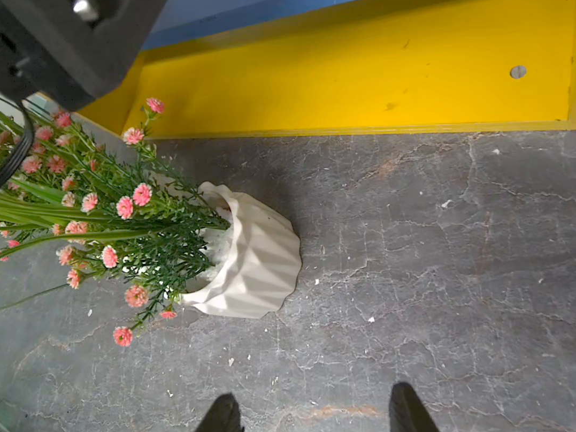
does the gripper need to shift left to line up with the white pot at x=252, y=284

Yes

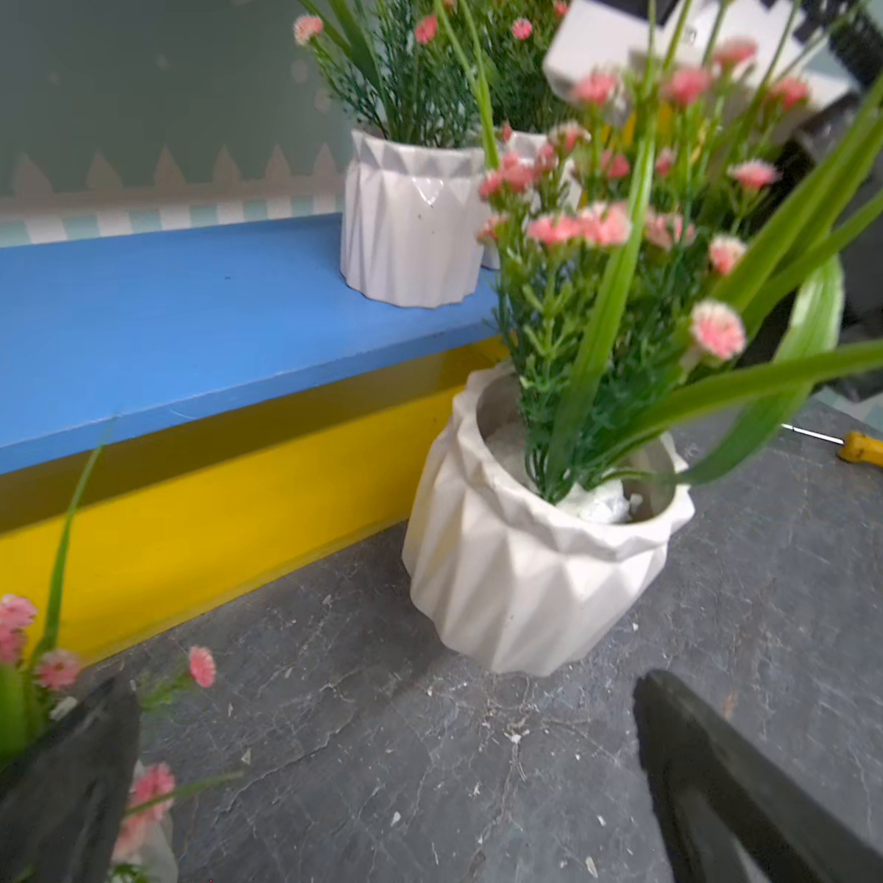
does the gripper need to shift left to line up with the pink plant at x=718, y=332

No

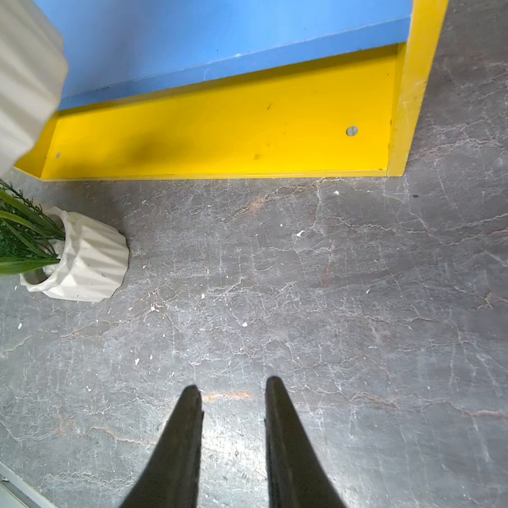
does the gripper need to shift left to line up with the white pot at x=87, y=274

Yes

